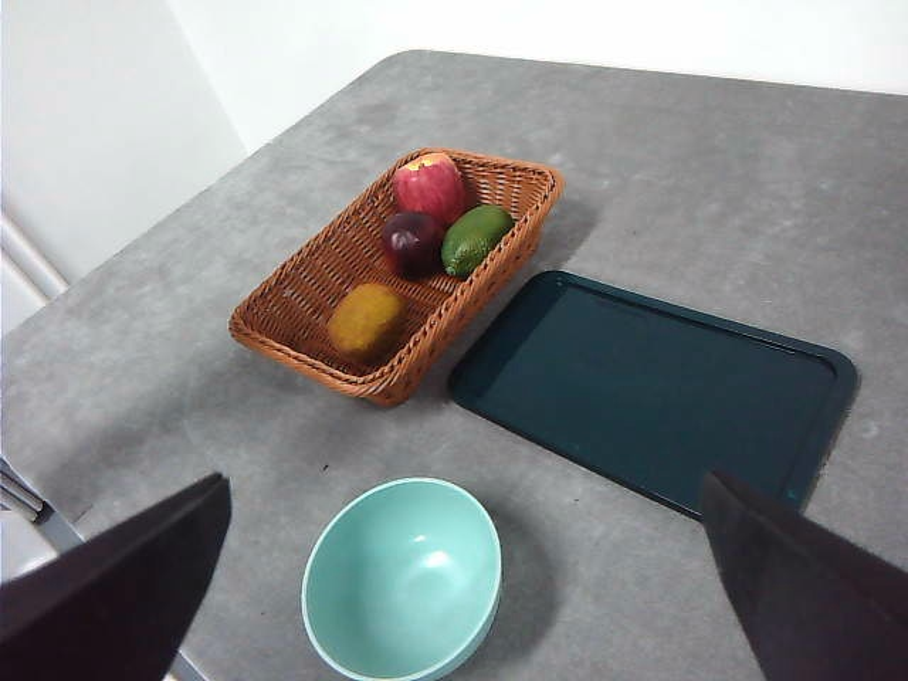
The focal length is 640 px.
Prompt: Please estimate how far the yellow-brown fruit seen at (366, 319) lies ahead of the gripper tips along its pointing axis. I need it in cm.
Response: About 40 centimeters, forward only.

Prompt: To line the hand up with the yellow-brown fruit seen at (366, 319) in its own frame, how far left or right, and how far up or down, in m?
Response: Shift 0.08 meters left and 0.11 meters down.

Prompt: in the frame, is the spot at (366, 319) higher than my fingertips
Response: Yes.

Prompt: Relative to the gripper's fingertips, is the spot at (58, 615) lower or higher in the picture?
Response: The spot at (58, 615) is lower in the picture.

